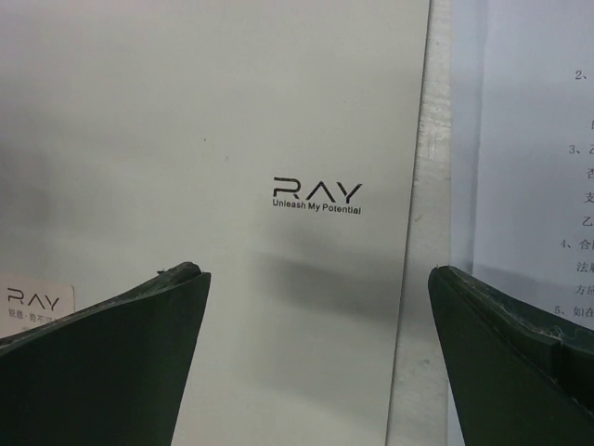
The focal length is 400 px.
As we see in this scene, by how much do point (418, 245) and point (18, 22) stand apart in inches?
10.16

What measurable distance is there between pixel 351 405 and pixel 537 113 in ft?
0.492

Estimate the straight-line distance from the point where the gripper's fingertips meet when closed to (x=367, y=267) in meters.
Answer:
0.037

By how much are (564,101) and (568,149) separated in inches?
0.68

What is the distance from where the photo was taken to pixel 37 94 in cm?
24.4

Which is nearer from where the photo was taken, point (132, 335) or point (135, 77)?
point (132, 335)

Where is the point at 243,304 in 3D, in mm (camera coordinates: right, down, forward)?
(-27, 41, 206)

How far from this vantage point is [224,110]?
0.197 m

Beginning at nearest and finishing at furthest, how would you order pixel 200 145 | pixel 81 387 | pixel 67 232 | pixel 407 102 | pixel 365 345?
pixel 81 387, pixel 407 102, pixel 365 345, pixel 200 145, pixel 67 232

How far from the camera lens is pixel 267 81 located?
0.186 m

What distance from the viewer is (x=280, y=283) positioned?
0.196 meters

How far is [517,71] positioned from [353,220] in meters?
0.087

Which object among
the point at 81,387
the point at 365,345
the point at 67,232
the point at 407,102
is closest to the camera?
the point at 81,387

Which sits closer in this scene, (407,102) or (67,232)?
(407,102)

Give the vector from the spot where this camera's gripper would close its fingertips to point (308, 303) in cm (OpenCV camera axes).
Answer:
(-0.2, 2.0, 4.2)

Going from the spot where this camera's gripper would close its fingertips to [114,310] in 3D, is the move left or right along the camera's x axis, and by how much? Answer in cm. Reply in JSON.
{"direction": "left", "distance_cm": 5.0}

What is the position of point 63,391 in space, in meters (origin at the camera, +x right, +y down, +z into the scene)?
(-0.041, 0.029, 0.073)

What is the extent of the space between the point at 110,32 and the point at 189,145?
7.6cm

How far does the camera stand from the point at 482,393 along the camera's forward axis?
0.325 feet

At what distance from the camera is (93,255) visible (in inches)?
9.56

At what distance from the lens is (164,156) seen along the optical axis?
214 mm

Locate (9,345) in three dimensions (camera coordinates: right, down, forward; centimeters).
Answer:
(-4.9, 2.1, 7.1)

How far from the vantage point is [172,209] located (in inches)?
8.51

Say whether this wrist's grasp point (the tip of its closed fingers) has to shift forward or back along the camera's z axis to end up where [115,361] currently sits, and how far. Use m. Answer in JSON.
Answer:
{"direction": "back", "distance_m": 0.060}

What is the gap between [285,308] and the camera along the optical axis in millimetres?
197

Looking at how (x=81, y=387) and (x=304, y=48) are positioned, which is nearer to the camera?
(x=81, y=387)

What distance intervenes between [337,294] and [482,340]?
91mm
